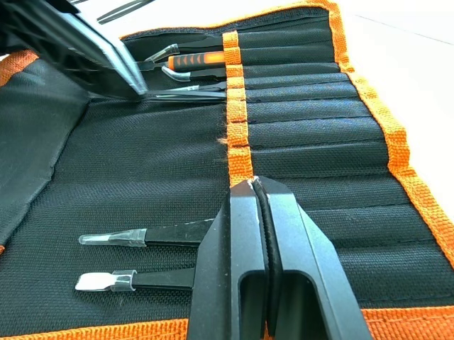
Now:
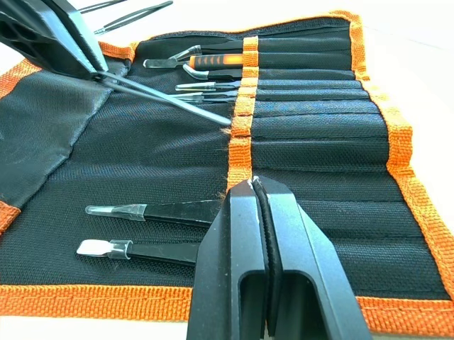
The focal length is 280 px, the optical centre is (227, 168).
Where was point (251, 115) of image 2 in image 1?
[245, 122]
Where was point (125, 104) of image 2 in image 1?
[106, 115]
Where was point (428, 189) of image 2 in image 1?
[435, 191]
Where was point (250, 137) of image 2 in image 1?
[248, 146]
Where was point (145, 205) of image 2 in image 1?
[144, 230]
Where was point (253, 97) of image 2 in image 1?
[243, 100]
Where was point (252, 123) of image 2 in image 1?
[248, 131]
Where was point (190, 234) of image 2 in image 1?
hidden
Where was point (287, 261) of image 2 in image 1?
on the gripper
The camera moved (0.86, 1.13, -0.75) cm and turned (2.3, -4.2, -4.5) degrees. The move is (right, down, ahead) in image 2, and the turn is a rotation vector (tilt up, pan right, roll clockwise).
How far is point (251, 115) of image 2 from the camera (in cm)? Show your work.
Match in image 1: (245, 122)
Lens distortion: small
With the camera's turn undone = (245, 122) rotated by (-2.3, 4.2, 4.5) degrees = (269, 136)
Disparity in y = 136 - 115 = 21 px
Pixels from centre = 136 - 168 = -32 px
Depth = (focal length * move down - pixels from centre * move ahead) / disparity = (280 * 1.13 - (-32) * (-0.75)) / 21 = (316.4 - 24) / 21 = 292.4 / 21 = 13.9 cm
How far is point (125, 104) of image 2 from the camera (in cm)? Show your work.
Match in image 1: (106, 115)
Lens distortion: small
With the camera's turn undone = (106, 115) rotated by (-2.3, 4.2, 4.5) degrees = (134, 120)
Disparity in y = 120 - 104 = 16 px
Pixels from centre = 120 - 168 = -48 px
Depth = (focal length * move down - pixels from centre * move ahead) / disparity = (280 * 1.13 - (-48) * (-0.75)) / 16 = (316.4 - 36) / 16 = 280.4 / 16 = 17.5 cm
